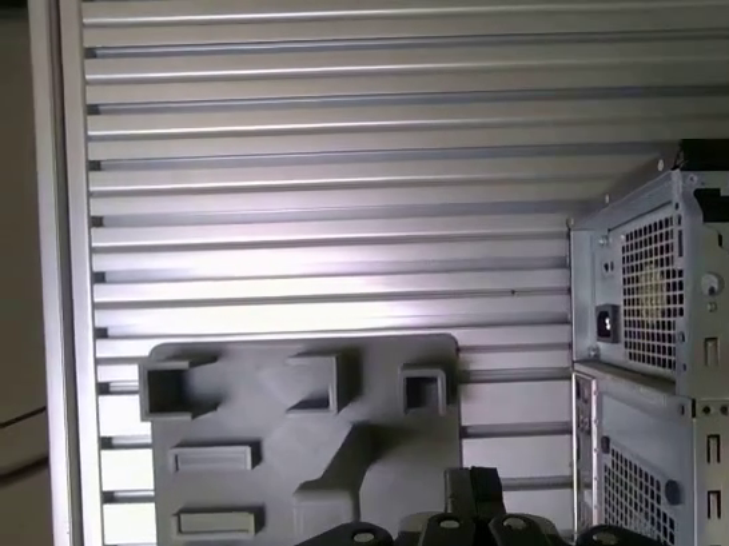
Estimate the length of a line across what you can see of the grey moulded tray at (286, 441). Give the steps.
Real size ≈ 21.5 cm
Edge pixels: (155, 471), (461, 458)
Apparent size = √((461 - 155)² + (471 - 458)²) = 306 px
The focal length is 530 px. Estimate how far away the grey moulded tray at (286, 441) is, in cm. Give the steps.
Distance from the camera = focal length · real size / apparent size = 530 · 21.5 / 306 = 37.2 cm
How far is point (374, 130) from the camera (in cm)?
37.1
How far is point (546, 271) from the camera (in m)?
0.373
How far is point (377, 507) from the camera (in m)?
0.371
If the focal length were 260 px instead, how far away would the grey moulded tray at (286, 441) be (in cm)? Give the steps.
Distance from the camera = focal length · real size / apparent size = 260 · 21.5 / 306 = 18.3 cm
